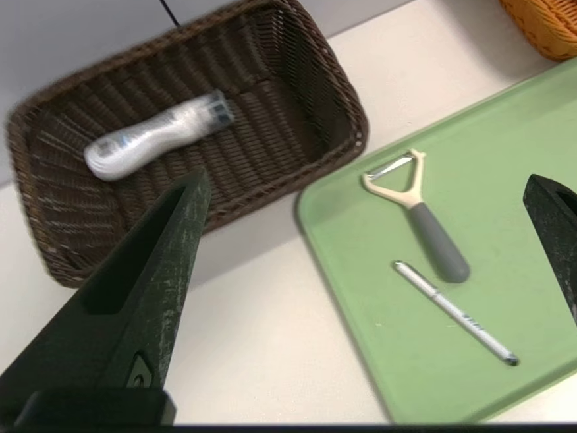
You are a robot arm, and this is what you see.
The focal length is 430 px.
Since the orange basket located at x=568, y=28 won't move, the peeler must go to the right in the image to meet it.
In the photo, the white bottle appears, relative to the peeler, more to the left.
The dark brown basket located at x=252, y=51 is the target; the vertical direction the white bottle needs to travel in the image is up.
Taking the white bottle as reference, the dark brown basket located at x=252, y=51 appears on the right side in the photo.
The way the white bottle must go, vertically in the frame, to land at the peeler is down.
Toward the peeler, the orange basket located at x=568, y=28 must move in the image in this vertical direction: down.
